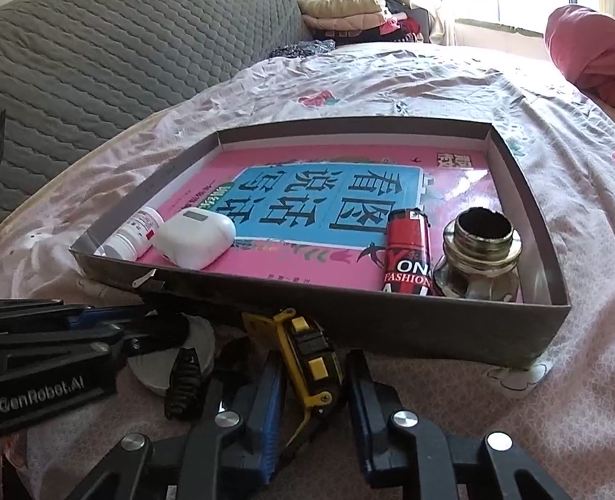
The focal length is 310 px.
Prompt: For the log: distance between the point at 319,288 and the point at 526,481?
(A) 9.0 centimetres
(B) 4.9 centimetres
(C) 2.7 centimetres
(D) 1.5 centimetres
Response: A

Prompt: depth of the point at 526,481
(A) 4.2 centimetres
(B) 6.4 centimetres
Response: A

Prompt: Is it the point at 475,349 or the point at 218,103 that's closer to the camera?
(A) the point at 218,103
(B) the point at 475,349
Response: B

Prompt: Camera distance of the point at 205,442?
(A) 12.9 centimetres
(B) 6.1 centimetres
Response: B

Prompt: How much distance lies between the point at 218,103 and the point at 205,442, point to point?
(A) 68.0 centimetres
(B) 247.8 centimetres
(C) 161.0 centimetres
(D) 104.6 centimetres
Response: A

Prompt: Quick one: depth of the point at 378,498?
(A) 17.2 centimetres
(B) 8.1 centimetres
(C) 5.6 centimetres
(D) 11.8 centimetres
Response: B

